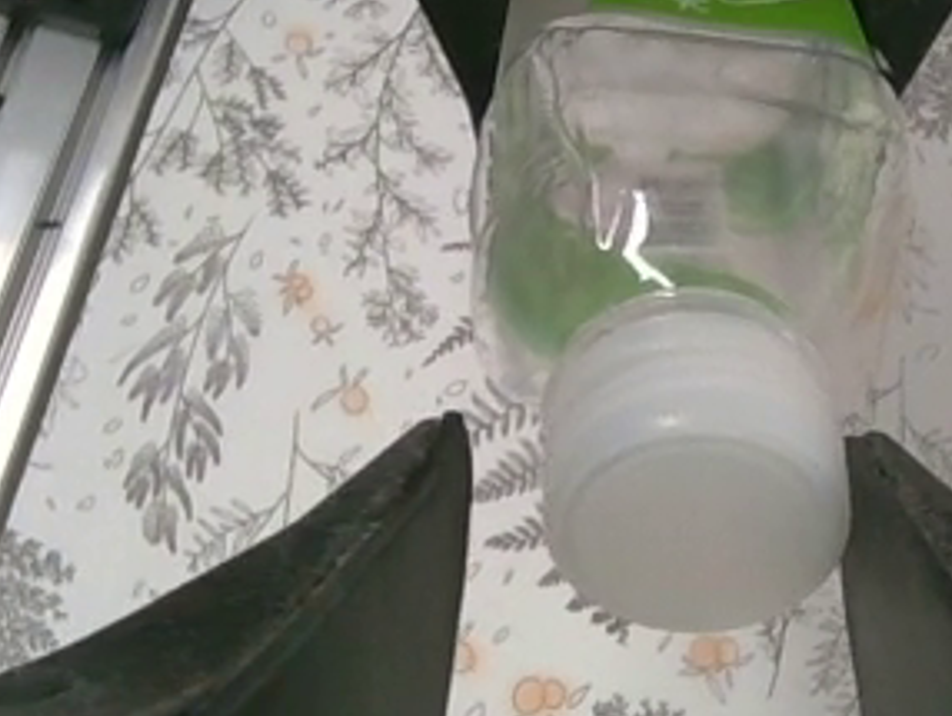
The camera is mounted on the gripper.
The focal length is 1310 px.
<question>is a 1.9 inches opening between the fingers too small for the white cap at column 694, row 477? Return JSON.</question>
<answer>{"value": false}</answer>
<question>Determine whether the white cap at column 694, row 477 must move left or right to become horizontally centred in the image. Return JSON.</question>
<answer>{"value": "left"}</answer>
